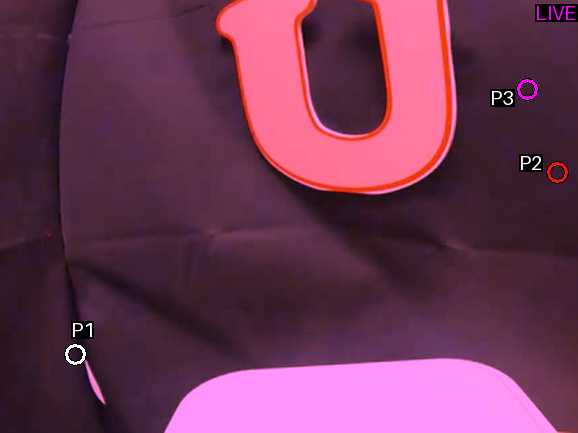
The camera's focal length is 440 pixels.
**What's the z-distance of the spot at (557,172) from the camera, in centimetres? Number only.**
39.5

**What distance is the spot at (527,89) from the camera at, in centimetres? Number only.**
39.2

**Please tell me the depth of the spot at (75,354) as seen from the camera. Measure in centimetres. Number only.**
66.9

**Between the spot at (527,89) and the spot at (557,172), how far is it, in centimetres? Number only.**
10.9

